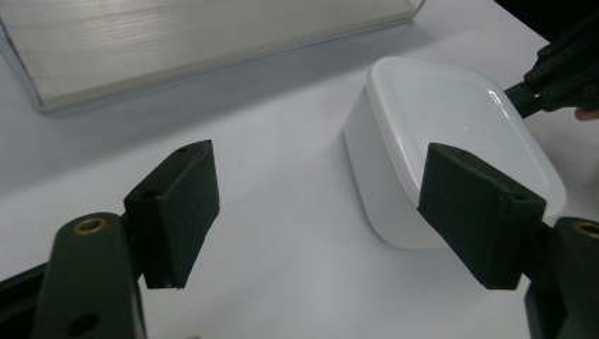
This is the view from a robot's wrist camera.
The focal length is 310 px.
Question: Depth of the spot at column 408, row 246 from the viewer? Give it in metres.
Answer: approximately 0.20 m

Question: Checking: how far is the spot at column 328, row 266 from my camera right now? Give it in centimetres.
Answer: approximately 18 cm

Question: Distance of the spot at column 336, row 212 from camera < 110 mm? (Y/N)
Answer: N

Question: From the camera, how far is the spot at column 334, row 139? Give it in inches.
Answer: approximately 10 in

